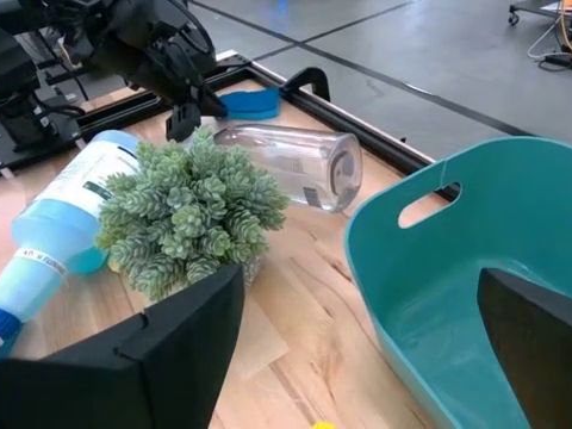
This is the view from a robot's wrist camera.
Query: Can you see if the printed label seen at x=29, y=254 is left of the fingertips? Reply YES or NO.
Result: YES
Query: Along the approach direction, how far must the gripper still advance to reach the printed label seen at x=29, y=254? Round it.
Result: 22 cm
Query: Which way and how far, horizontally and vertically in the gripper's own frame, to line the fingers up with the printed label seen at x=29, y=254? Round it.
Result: left 28 cm / down 10 cm
